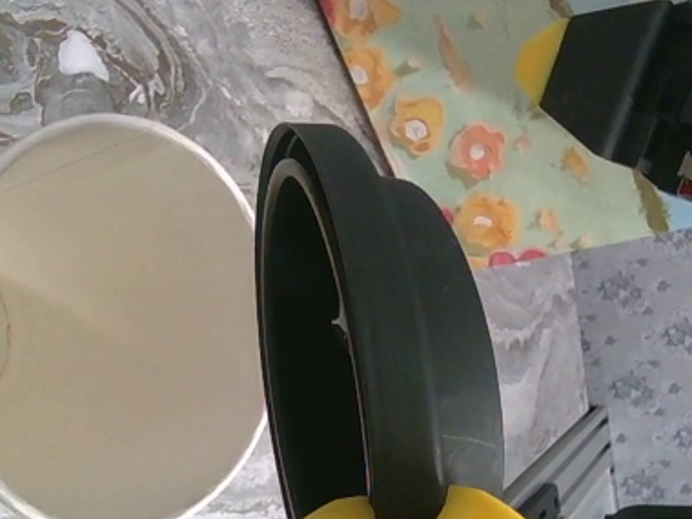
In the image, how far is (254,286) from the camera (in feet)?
0.624

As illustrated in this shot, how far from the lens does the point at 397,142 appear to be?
44.4 centimetres

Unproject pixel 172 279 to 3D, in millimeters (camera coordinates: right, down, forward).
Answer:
(-47, 6, 197)

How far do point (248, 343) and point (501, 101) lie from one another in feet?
0.855

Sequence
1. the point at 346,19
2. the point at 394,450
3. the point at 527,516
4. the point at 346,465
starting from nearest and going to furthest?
the point at 394,450 < the point at 346,465 < the point at 346,19 < the point at 527,516

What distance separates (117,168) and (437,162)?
29.2 cm

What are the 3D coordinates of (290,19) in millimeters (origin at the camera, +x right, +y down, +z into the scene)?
(-29, -129, 390)

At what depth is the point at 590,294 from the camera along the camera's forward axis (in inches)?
32.00

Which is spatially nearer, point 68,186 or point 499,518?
point 499,518

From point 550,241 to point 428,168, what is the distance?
0.289 feet

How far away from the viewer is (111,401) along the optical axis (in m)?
0.202

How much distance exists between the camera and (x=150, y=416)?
0.628 ft

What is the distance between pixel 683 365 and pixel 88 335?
2.333 ft

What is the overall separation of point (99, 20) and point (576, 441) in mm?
609

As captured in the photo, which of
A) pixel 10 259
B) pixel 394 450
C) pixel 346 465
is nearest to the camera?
pixel 394 450

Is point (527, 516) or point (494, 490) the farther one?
point (527, 516)

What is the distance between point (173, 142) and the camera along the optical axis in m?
0.165

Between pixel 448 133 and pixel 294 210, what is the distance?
293 millimetres

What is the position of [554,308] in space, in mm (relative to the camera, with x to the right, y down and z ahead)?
(208, 49, 699)

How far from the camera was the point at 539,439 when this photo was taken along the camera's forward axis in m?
0.634

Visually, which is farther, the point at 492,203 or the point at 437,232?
the point at 492,203

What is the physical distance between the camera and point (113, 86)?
0.954 ft

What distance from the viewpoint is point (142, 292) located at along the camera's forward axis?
0.669 ft
